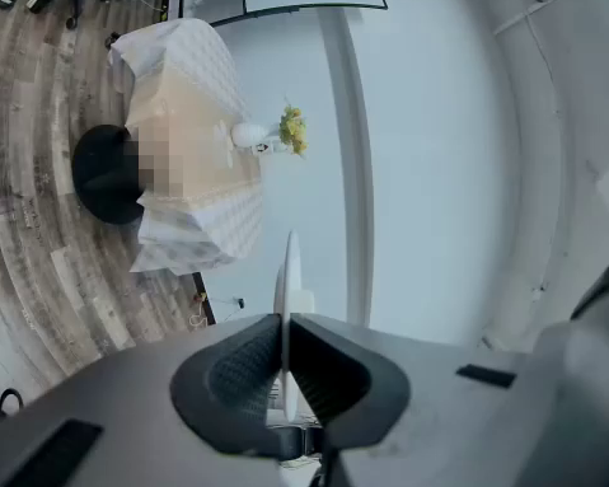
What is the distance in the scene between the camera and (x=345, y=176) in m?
1.216

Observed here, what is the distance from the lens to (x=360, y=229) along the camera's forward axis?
131.6cm

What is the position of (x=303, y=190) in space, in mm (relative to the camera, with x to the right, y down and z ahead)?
(-4, -350, 1229)

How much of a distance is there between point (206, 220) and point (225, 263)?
24.1cm

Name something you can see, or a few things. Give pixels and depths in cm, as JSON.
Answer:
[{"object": "table", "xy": [190, 144], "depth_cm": 34.7}, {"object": "dark round stool", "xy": [106, 173], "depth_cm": 48.4}]

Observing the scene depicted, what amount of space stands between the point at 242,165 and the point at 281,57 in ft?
3.104

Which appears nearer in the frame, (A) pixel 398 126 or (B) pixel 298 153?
(B) pixel 298 153

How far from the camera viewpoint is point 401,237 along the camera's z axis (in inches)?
46.47

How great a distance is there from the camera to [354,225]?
4.287ft

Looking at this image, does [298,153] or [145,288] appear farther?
[145,288]

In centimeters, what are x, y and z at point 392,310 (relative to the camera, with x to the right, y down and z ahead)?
(63.6, 49.4, 134.5)

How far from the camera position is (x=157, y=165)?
0.944 ft

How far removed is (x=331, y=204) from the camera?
4.145ft

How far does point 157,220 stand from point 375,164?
3.623 ft

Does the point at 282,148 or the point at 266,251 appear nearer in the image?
the point at 282,148

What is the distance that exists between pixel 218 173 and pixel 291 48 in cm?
120.9

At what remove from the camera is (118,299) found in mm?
711

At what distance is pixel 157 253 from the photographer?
49.8 centimetres
